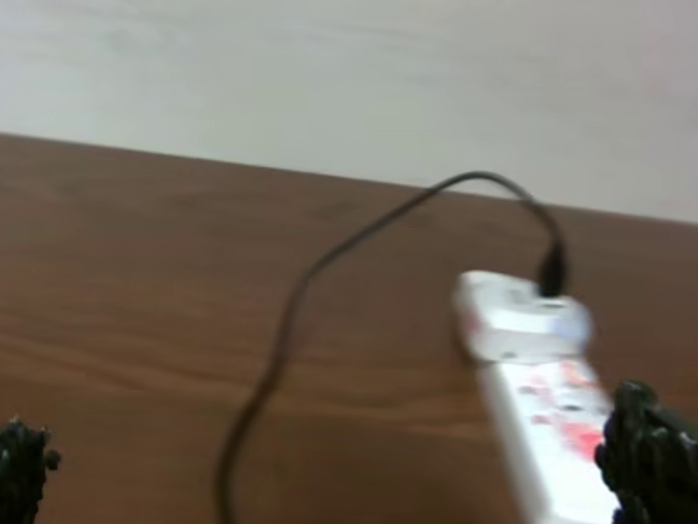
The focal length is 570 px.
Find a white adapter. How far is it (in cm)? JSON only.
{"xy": [526, 329], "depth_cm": 32.5}
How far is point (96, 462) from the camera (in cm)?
26.9
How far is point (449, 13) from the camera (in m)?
0.523
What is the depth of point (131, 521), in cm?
24.8
